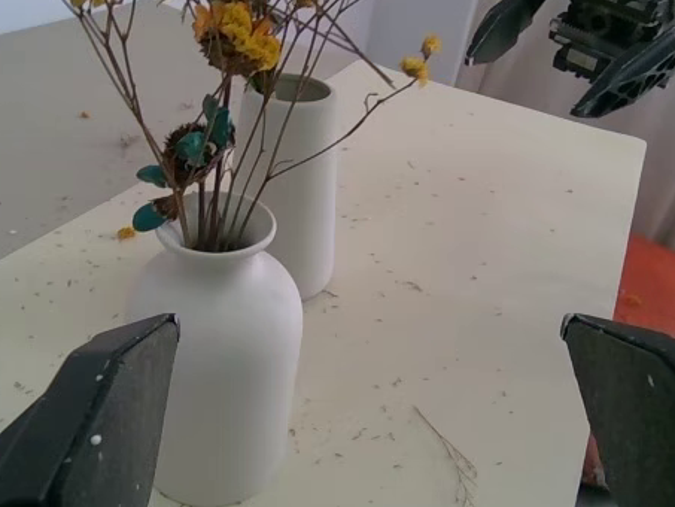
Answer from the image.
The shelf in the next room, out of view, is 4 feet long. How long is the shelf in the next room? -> 4 feet
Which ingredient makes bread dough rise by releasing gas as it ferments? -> Yeast
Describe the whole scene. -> Two white vases stand on a pale tabletop, with dried stems and yellow flowers rising from the front one. Small bits of plant debris are scattered over the table. Dark gripper fingers show at the lower left and right edges, and more dark robotic hardware is visible at the upper right.
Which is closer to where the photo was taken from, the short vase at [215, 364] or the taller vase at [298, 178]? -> the short vase
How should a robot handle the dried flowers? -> Grip the stems gently and move slowly, since dried stems and petals break easily.
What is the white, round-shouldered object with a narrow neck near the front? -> A vase
